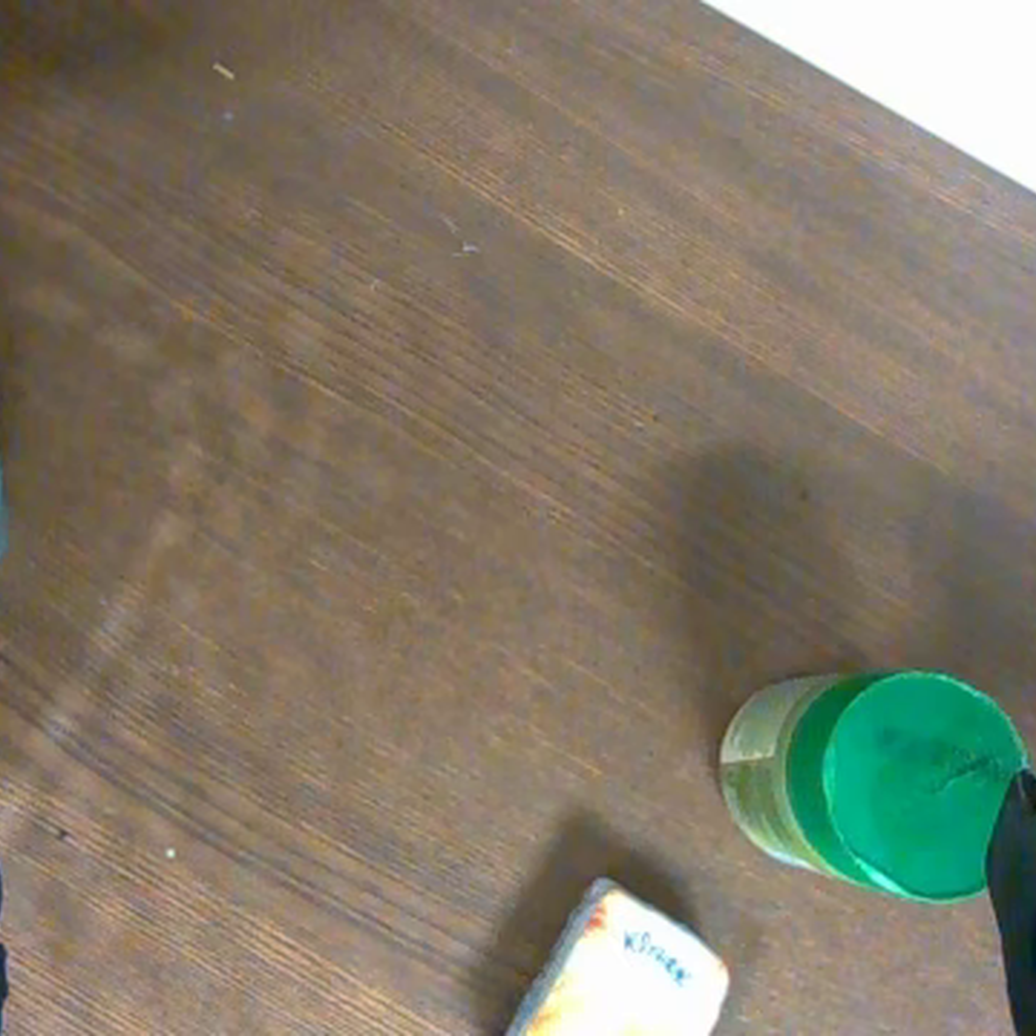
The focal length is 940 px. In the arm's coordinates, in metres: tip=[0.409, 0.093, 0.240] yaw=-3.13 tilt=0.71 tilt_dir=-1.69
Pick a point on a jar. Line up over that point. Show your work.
Jar: pixel (879, 778)
Spot straight below the gripper: (387, 783)
Error right in the image ~ 0.140 m
Error up in the image ~ 0.004 m
Image right, in the arm's axes = (cos(yaw), sin(yaw)) = (cos(-3.13), sin(-3.13)) = (-1.000, -0.012)
Image up, in the arm's axes = (-sin(yaw), cos(yaw)) = (0.012, -1.000)
Move = error right * image right + error up * image up = 0.140 * (-1.000, -0.012) + 0.004 * (0.012, -1.000) = (-0.140, -0.006) m
New position = tip + move = (0.409, 0.093) + (-0.140, -0.006) = (0.269, 0.087) m
Distance to move = sqrt((-0.140)**2 + (-0.006)**2) = 0.140 m
Lined up before the move (within 0.02 m)? 0.140 >= 0.02, so no
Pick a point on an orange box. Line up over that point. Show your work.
Orange box: pixel (620, 974)
Spot straight below the gripper: (387, 783)
Error right in the image ~ 0.076 m
Error up in the image ~ -0.060 m
Image right, in the arm's axes = (cos(yaw), sin(yaw)) = (cos(-3.13), sin(-3.13)) = (-1.000, -0.012)
Image up, in the arm's axes = (-sin(yaw), cos(yaw)) = (0.012, -1.000)
Move = error right * image right + error up * image up = 0.076 * (-1.000, -0.012) + (-0.060) * (0.012, -1.000) = (-0.077, 0.059) m
New position = tip + move = (0.409, 0.093) + (-0.077, 0.059) = (0.332, 0.152) m
Distance to move = sqrt((-0.077)**2 + 0.059**2) = 0.097 m
Lined up before the move (within 0.02 m)? 0.097 >= 0.02, so no
